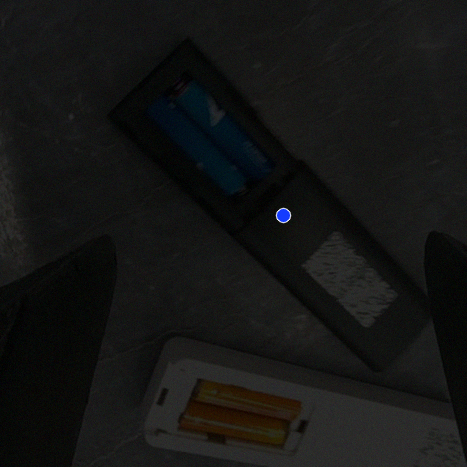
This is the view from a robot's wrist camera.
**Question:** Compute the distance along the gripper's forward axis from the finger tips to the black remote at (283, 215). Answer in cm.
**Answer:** Along the tool axis, the black remote at (283, 215) sits beyond the tool tip by 3.6 centimetres.

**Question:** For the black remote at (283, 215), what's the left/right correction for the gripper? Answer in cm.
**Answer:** The arm's lateral step to align the jaws with the black remote at (283, 215) is 0.5 centimetres right.

